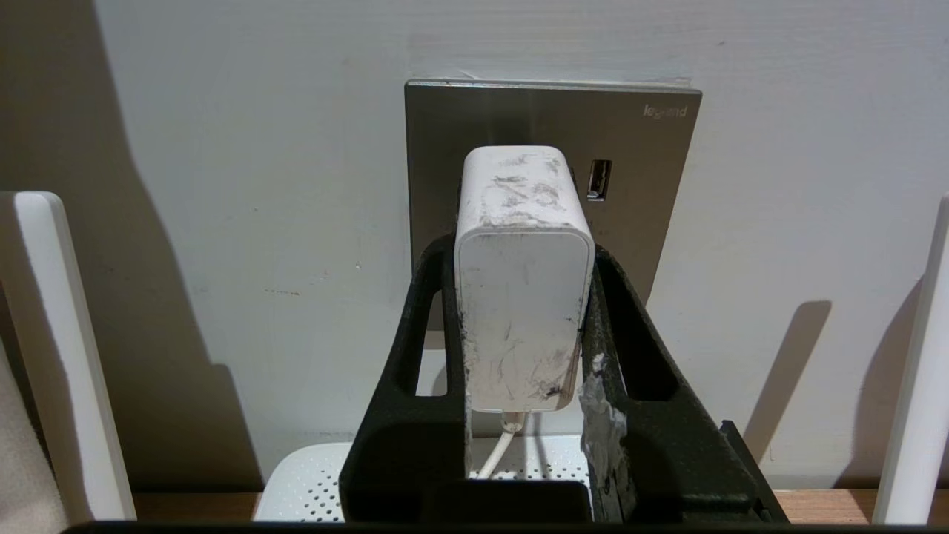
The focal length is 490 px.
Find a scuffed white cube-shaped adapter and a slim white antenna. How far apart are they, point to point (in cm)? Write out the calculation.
Scuffed white cube-shaped adapter: at (523, 297), depth ≈ 10.8 cm
Slim white antenna: at (60, 348), depth ≈ 11.0 cm
Difference across the image ≈ 10.7 cm
Depth difference = 11.0 − 10.8 = 0.2 cm
Total distance = √(difference across the image² + depth difference²) = √(10.7² + 0.2²) = 10.7 cm
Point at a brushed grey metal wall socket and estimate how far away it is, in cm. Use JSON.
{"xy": [653, 185], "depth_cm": 15.6}
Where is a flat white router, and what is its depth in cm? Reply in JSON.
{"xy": [311, 482], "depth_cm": 19.8}
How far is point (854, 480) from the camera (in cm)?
24.0
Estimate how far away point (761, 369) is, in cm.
20.4
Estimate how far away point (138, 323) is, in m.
0.185
